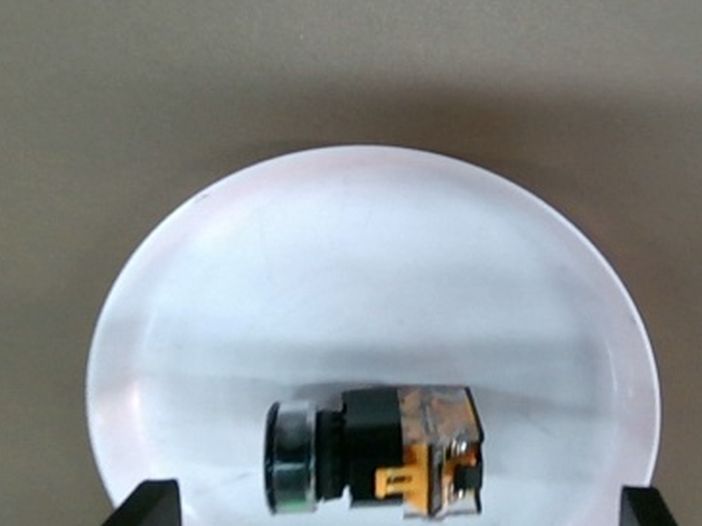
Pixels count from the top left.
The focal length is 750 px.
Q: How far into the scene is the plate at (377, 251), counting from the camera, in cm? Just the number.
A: 24.4
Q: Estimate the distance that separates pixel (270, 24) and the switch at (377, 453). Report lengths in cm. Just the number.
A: 13.4
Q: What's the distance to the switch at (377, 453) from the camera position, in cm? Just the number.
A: 22.6
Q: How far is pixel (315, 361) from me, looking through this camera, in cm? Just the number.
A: 25.9
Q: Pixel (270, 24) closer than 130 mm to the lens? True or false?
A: false
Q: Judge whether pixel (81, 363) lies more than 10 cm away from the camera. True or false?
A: true
